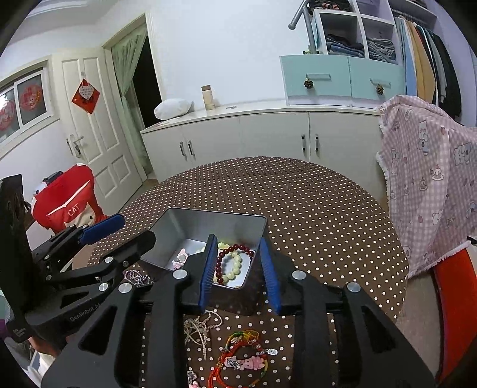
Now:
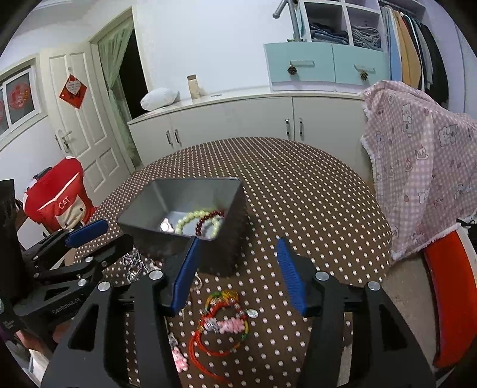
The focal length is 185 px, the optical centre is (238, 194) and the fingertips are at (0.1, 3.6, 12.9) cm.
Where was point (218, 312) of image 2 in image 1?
[239, 350]
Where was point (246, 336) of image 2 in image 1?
[265, 373]
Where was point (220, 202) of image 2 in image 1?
[241, 235]
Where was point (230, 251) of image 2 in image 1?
[251, 289]
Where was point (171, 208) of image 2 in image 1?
[188, 236]
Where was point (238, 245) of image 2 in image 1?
[260, 283]
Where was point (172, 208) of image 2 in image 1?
[189, 236]
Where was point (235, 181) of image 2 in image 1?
[261, 217]
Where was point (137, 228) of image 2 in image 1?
[149, 263]
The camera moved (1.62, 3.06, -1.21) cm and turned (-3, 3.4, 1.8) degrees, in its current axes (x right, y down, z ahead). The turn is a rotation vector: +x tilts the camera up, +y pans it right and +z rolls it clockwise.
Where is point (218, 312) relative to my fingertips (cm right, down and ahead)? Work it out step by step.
Match in image 1: (239, 350)
Lens distortion: too large to triangulate
Estimated depth ≈ 15.4 cm
Right of the camera ≈ -1.9 cm
Down from the camera ≈ 11.5 cm
From the fingertips = (right, down, depth) − fingertips = (-1.9, 11.5, 15.4) − (0.1, 3.6, 12.9) = (-2.0, 7.9, 2.5) cm
Between the fingers? no
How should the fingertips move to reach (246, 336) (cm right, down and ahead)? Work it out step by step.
Match in image 1: (265, 373)
Lens distortion: too large to triangulate
Estimated depth ≈ 13.0 cm
Right of the camera ≈ 0.7 cm
Down from the camera ≈ 12.8 cm
From the fingertips = (right, down, depth) − fingertips = (0.7, 12.8, 13.0) − (0.1, 3.6, 12.9) = (0.6, 9.2, 0.1) cm
Between the fingers? no
